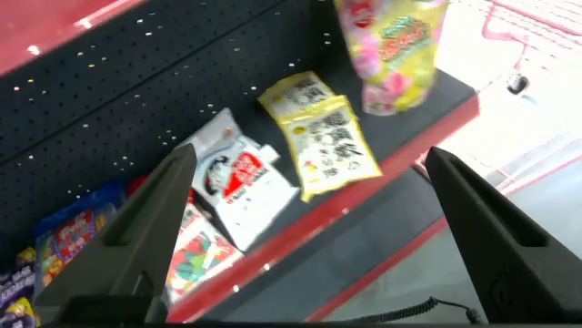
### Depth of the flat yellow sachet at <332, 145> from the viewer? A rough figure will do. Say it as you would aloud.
Fifty-two centimetres.

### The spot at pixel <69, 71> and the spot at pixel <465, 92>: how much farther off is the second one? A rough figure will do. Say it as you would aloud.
Eleven centimetres.

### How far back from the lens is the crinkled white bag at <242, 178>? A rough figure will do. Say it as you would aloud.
Fifty-one centimetres.

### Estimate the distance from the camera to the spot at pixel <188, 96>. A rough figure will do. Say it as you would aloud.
Fifty-seven centimetres.

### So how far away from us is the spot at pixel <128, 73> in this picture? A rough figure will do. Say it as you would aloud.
Forty-nine centimetres.

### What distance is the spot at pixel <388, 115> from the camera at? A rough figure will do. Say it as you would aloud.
Fifty-six centimetres.

